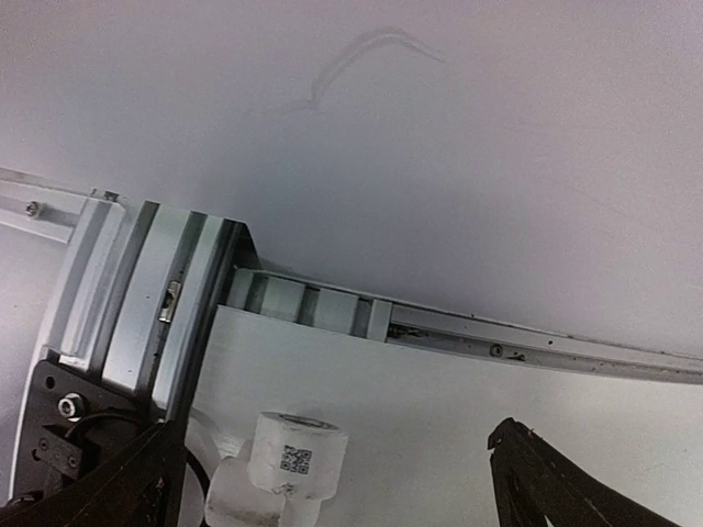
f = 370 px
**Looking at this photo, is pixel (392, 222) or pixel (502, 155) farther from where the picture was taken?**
pixel (392, 222)

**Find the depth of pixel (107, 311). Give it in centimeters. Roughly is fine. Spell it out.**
sixteen centimetres

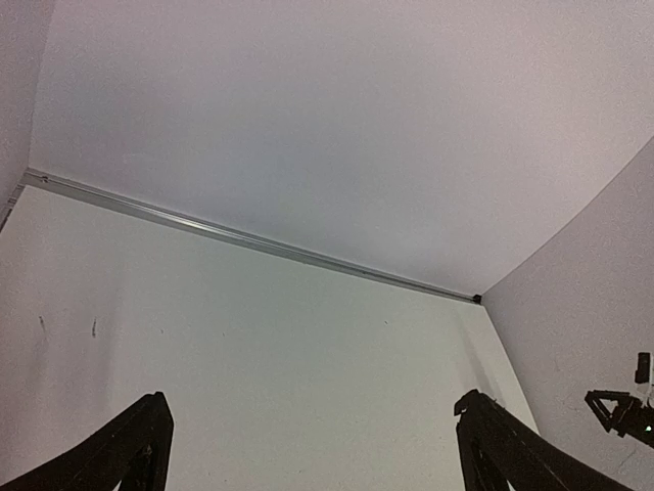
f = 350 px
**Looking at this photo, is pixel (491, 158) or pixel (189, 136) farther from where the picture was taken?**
pixel (491, 158)

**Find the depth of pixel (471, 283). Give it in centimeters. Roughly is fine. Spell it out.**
ninety-two centimetres

